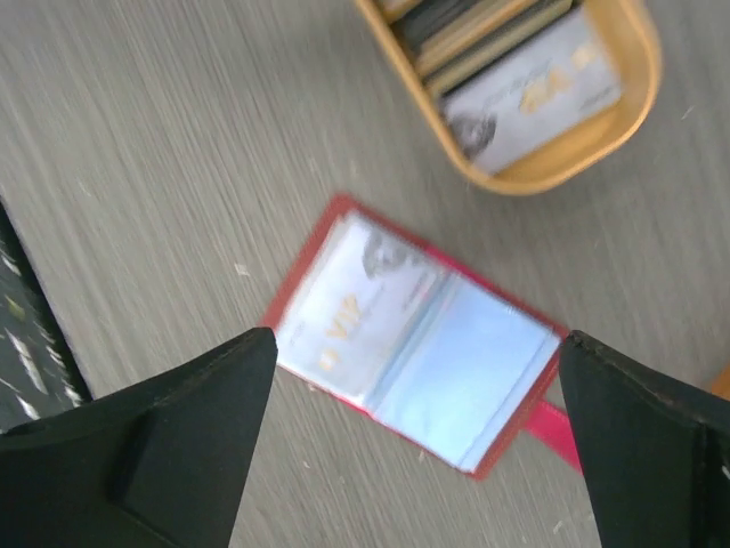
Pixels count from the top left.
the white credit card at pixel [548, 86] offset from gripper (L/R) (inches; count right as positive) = 2.6
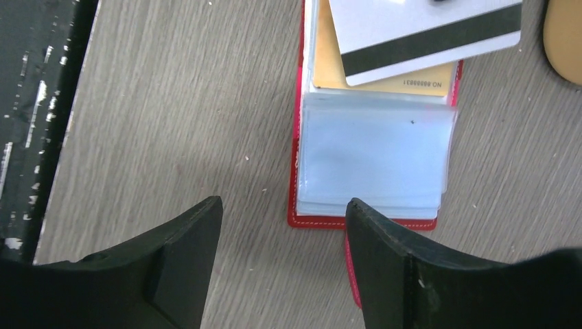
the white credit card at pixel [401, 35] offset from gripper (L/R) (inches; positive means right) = 2.5
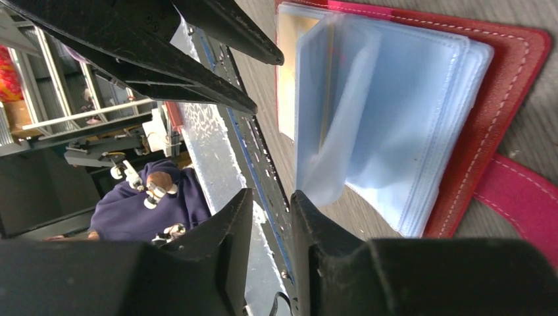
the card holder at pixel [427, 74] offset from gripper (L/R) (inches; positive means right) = 2.4
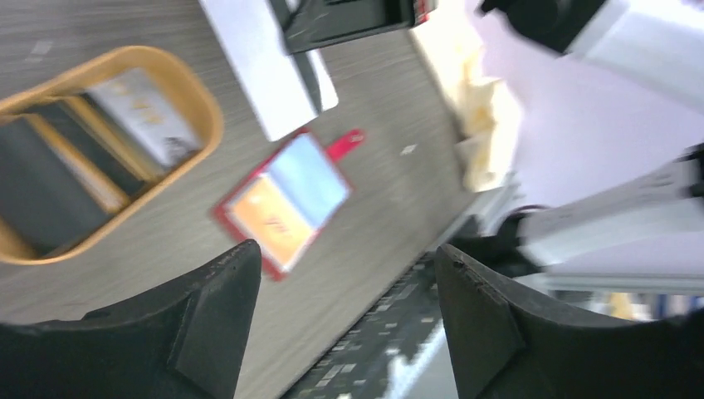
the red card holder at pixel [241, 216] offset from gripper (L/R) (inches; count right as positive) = -4.3
